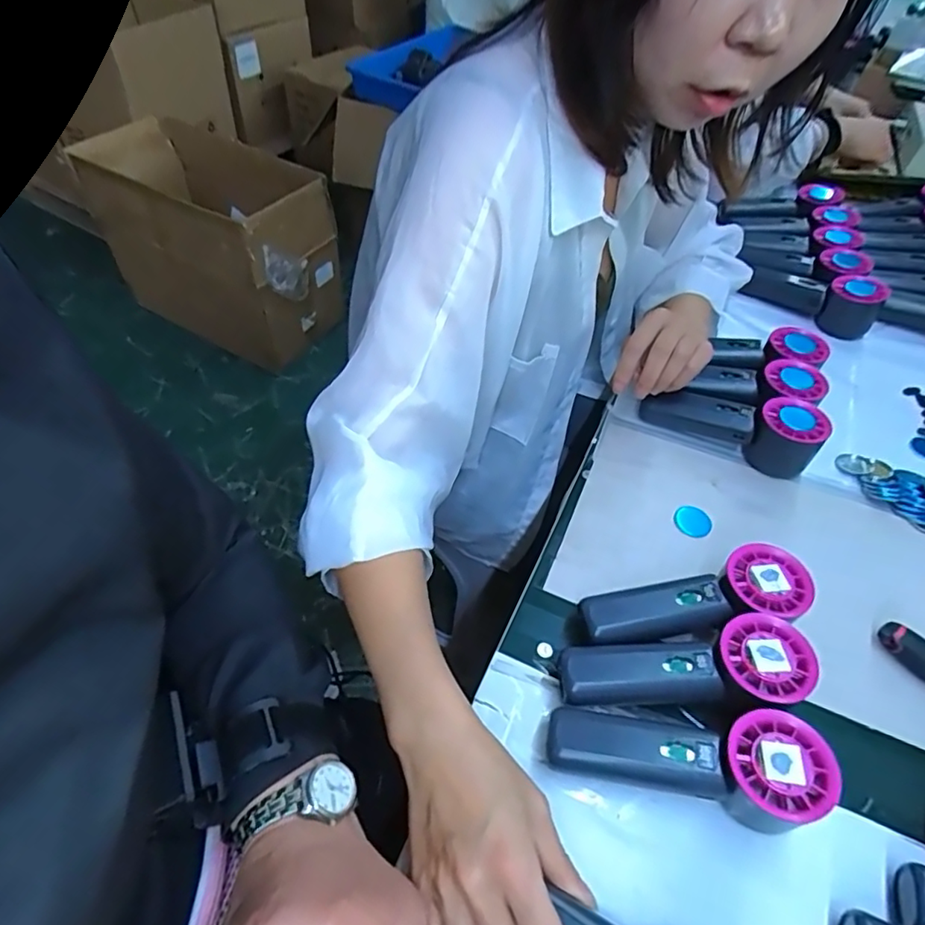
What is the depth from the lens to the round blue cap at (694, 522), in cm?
48.5
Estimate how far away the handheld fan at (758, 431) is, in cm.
52.8
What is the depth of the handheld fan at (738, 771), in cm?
34.3
